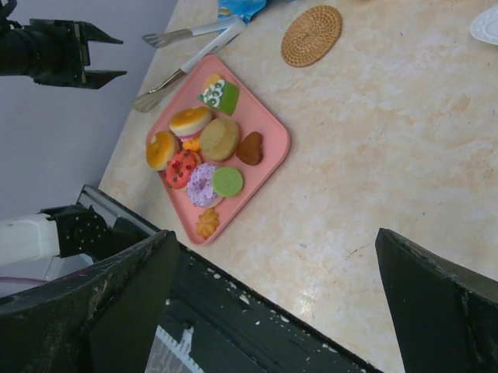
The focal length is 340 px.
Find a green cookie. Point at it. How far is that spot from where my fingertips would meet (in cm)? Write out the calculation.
Where the fingertips would meet: pixel (276, 235), depth ≈ 14.9 cm
Green cookie: pixel (226, 179), depth ≈ 47.4 cm
Ahead = object depth − fingertip depth = 47.4 − 14.9 = 32.5 cm
Right of the fingertips ≈ -7.9 cm
Down from the fingertips ≈ -3.4 cm
Distance = √(ahead² + right² + down²) = √(32.5² + (-7.9)² + (-3.4)²) = 33.6 cm
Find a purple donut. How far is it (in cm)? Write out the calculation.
Pixel: (203, 197)
Opposite edges: (199, 165), (206, 207)
Size in the image = √((206 − 199)² + (207 − 165)²) = 43 px
Actual size ≈ 6.5 cm
Distance from the camera = focal length × actual size / size in the image = 340 × 6.5 / 43 = 51.4 cm
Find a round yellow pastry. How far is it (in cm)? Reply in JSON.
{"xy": [164, 145], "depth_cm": 57.1}
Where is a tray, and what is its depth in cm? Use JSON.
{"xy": [254, 118], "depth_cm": 50.9}
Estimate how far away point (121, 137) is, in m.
0.747
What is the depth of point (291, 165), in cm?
44.7
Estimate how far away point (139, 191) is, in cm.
64.3
